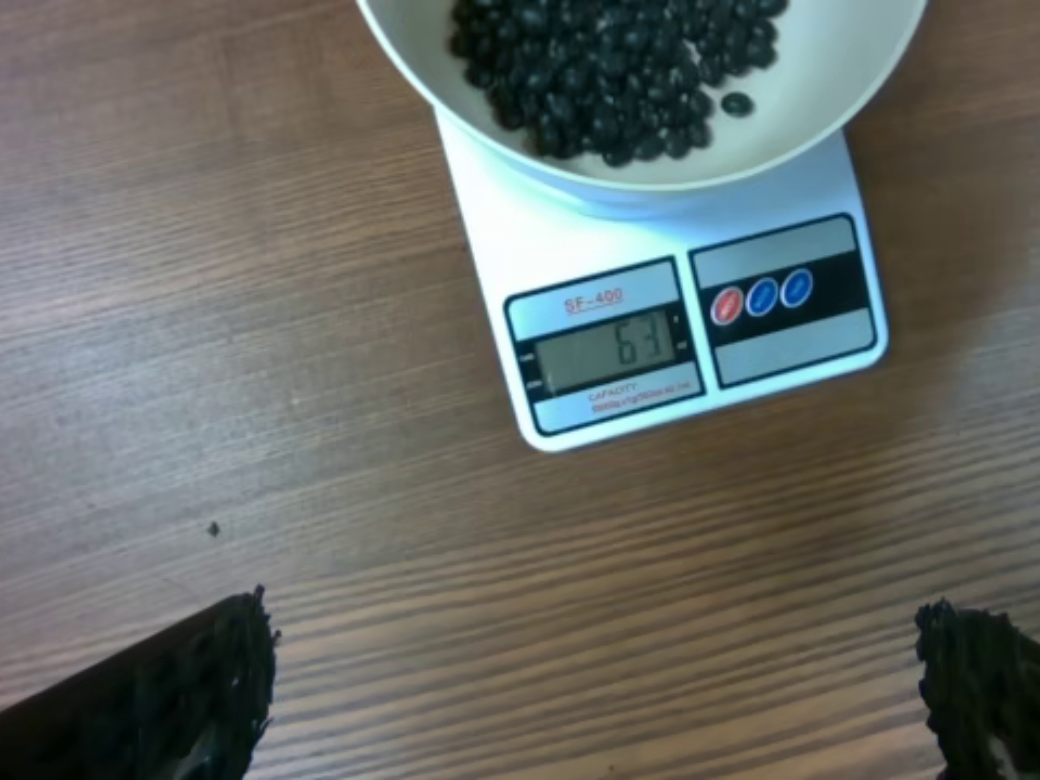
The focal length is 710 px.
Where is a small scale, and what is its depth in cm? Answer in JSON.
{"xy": [668, 315], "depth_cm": 27.2}
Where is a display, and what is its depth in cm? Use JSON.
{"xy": [620, 347], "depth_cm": 27.1}
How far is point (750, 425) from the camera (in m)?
0.294
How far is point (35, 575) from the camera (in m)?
0.270
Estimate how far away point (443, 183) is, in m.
0.285
